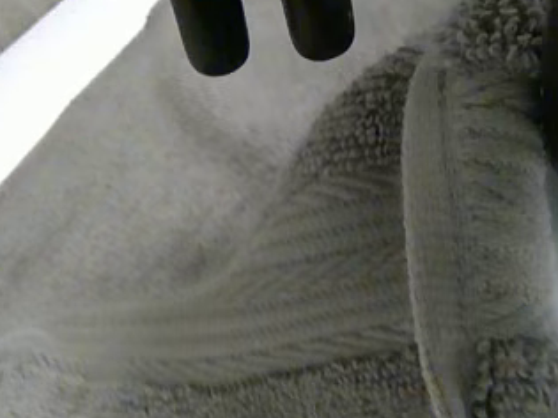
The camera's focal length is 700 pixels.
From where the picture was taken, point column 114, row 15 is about 59 centimeters away.
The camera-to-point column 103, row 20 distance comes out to 60 centimeters.
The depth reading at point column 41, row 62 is 60 centimeters.
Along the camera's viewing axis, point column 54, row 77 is 55 centimeters out.
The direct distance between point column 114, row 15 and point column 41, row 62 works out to 8 centimeters.
